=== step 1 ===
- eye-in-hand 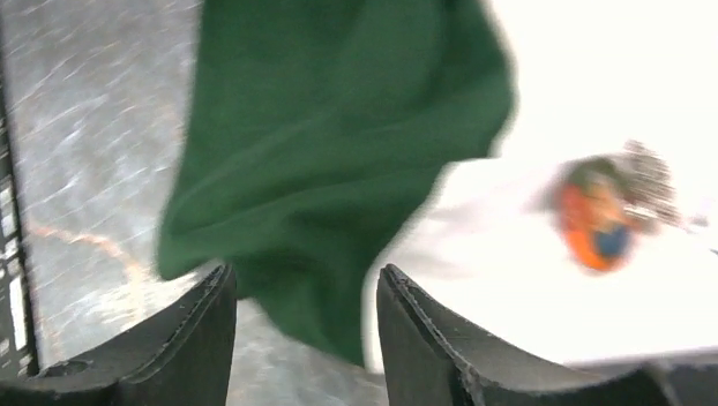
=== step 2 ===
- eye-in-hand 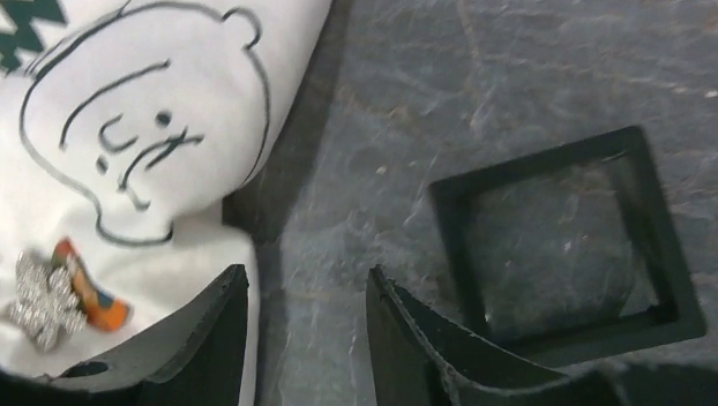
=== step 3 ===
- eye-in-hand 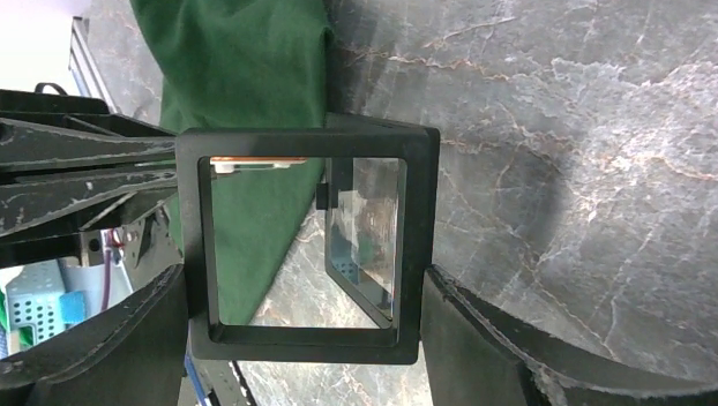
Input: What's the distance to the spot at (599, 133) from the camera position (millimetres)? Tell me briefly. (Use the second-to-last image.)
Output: 186 millimetres or so.
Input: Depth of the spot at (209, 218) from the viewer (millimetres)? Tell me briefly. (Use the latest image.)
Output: Roughly 138 millimetres from the viewpoint.
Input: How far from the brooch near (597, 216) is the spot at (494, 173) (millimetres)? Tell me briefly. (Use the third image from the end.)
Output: Roughly 43 millimetres in a straight line.
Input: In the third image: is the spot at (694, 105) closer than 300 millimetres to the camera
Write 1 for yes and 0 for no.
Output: 1
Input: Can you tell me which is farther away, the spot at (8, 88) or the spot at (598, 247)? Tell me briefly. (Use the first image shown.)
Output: The spot at (8, 88) is more distant.
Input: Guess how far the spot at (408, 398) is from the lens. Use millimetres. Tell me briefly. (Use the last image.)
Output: It's 201 millimetres away.
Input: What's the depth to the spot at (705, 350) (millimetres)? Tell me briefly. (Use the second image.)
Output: It's roughly 179 millimetres from the lens.
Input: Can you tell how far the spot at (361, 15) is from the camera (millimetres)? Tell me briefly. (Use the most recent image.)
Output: Approximately 213 millimetres.
